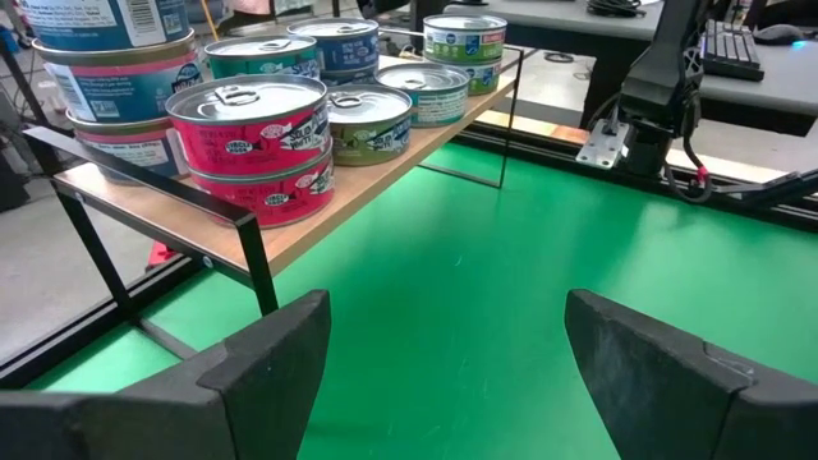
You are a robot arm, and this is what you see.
Q: Q: Based on the wrist camera image, which vertical direction must the end effector shift to point directly at the can @ x=118, y=83?
A: up
Q: gripper to the teal tin @ x=283, y=55: go left or go right?
A: left
Q: vertical offset, wrist-cam image, gripper line to the teal tin @ x=283, y=55
Report lengths in mm. Leave out the unit. Use signs: + is up.
A: 75
Q: How far laterally do the gripper fingers have to travel to be aligned with the can @ x=118, y=83? Report lengths in mm. Leave out the unit. Count right as positive.
A: -178
